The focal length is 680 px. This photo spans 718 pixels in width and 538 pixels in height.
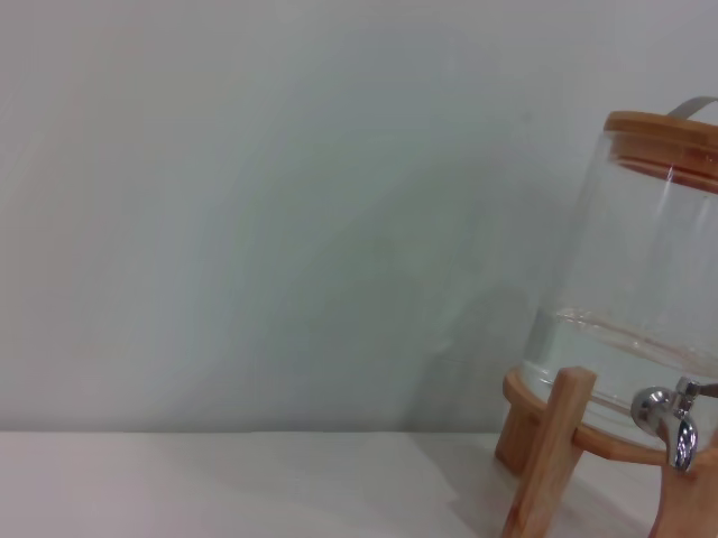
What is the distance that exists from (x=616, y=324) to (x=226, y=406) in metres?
0.306

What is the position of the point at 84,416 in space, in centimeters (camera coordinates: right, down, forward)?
(-19.0, 10.3, 49.0)

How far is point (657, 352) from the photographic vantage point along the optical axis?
491 millimetres

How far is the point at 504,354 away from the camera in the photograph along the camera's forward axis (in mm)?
679

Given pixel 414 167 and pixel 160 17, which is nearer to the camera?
pixel 160 17

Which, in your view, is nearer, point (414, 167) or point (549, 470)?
point (549, 470)

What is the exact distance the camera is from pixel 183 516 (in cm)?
42.4

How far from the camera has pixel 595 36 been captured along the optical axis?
23.31 inches

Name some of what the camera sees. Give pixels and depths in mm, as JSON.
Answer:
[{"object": "wooden lid", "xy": [662, 141], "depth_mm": 461}]

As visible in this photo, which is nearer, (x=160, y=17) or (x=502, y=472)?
(x=160, y=17)

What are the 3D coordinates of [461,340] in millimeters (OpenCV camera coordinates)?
(104, 65, 646)

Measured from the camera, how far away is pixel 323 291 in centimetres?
55.2

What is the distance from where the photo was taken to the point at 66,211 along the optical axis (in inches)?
17.19

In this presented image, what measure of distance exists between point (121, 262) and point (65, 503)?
0.155 meters

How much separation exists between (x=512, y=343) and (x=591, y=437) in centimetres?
21.7

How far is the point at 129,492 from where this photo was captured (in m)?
0.432

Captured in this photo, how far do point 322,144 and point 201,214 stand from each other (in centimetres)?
10.3

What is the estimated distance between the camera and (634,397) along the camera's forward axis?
46.9 centimetres
